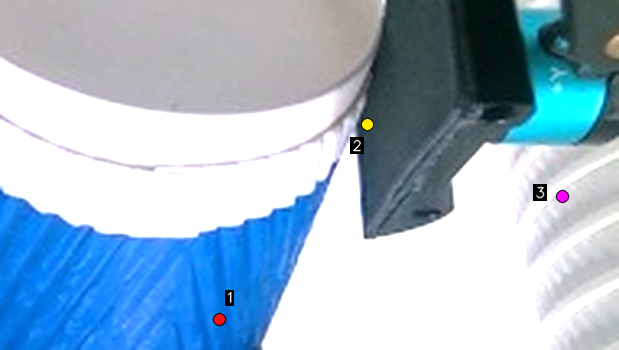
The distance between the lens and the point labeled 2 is 10.1 cm.
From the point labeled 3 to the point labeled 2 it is 9.1 cm.
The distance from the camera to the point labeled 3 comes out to 17.5 cm.
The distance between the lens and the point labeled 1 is 9.7 cm.
